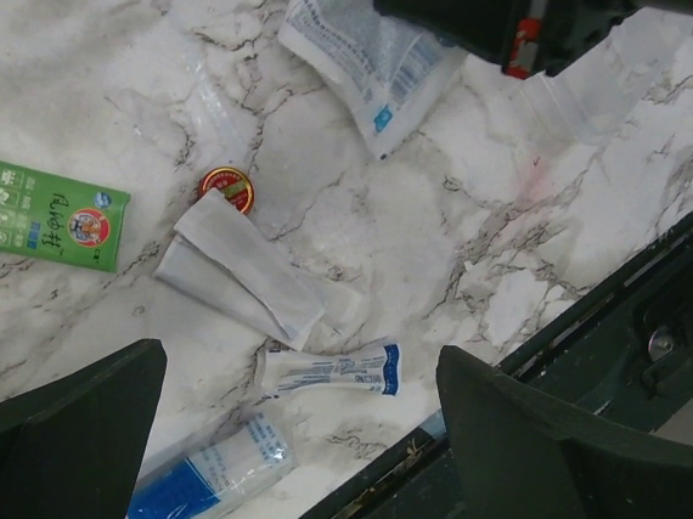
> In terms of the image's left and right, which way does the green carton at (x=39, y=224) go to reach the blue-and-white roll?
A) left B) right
B) right
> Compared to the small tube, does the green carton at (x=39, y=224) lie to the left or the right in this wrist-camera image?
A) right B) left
B) left
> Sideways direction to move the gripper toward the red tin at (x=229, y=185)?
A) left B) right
A) left
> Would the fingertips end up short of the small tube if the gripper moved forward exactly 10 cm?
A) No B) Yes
A) No
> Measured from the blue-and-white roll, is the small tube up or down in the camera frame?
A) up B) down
A) up
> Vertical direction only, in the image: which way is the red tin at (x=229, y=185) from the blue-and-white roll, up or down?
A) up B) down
A) up
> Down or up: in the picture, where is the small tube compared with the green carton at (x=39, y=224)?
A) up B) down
B) down
